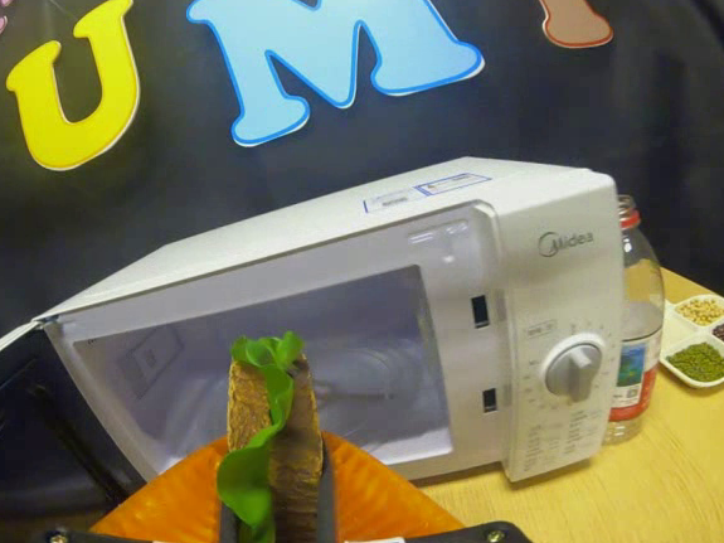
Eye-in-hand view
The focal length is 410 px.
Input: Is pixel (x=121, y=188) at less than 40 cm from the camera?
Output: no
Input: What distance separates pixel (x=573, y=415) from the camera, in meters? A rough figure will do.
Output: 0.23 m
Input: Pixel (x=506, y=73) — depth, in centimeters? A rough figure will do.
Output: 46 cm
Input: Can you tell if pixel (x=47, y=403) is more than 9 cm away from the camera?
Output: yes
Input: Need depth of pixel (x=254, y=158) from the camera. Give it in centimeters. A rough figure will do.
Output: 52 cm
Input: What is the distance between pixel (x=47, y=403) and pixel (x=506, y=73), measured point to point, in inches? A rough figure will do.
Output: 25 in
